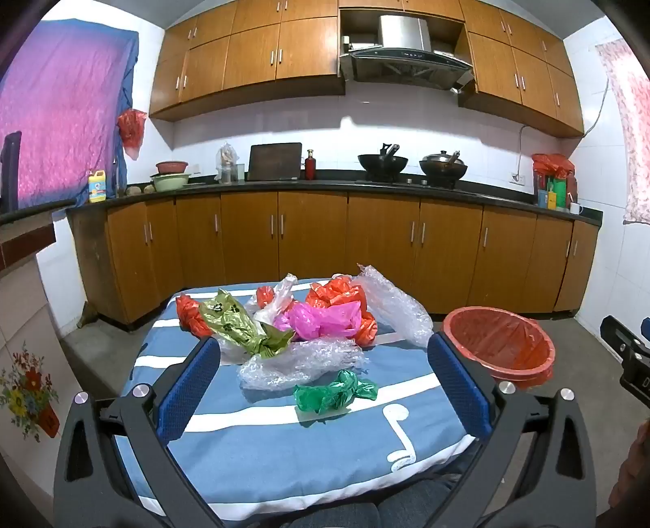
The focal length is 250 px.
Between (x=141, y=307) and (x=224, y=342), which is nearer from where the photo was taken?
(x=224, y=342)

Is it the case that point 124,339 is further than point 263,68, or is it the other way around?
point 263,68

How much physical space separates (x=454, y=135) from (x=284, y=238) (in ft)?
4.79

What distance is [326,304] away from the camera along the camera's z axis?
1.367ft

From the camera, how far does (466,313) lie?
540 mm

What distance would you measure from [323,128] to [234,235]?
3.391 feet

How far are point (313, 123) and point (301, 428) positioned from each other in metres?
1.91

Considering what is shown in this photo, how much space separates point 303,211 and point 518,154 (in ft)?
5.90

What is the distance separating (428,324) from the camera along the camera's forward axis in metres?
0.40

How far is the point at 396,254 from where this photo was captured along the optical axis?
1.32m

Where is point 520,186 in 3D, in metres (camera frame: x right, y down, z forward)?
(1.591, -0.633, 1.512)

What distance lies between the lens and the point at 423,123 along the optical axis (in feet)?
5.08

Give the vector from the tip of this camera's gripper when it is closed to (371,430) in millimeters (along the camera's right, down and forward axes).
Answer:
(56, 165, 120)

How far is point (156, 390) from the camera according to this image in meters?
0.06

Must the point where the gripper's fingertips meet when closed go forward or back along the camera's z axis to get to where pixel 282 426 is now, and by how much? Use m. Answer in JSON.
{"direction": "forward", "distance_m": 0.122}

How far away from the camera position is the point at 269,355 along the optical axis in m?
0.31

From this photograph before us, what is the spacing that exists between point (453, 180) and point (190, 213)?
5.545 feet

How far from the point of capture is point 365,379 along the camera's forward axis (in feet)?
1.10

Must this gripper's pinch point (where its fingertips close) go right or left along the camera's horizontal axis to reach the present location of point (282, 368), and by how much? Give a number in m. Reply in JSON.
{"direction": "left", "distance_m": 0.057}

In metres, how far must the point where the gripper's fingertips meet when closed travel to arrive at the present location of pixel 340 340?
0.22

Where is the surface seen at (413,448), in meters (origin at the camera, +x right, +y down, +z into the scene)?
(0.102, 0.212, 0.218)

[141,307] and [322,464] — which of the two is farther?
[141,307]

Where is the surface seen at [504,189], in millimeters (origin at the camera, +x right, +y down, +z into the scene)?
(1422, -592, 1547)

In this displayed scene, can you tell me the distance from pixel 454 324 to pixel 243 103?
210.6 cm

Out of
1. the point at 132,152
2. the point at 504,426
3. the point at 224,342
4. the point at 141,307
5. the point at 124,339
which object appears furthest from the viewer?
the point at 132,152

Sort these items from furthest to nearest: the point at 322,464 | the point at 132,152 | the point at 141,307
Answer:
the point at 132,152 > the point at 141,307 > the point at 322,464

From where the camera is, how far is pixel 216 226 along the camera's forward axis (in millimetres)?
1441
